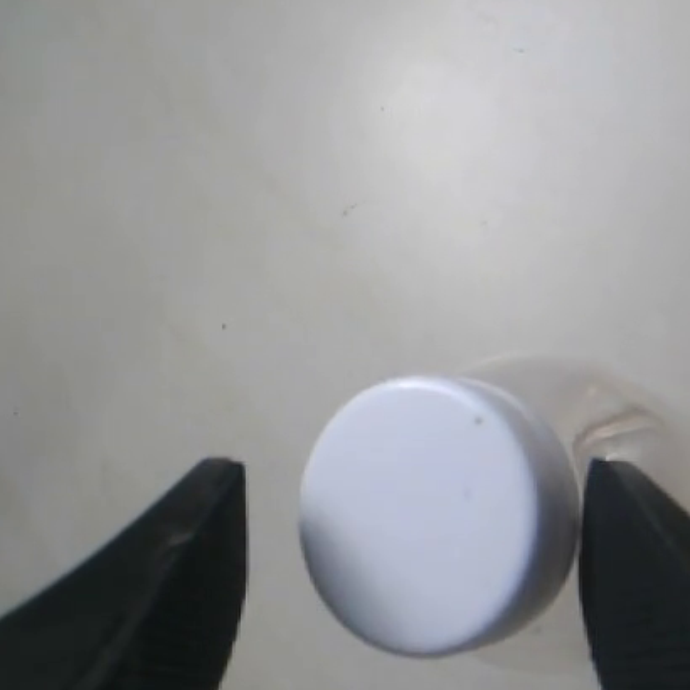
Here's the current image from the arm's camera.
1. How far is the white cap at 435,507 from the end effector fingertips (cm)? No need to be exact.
1 cm
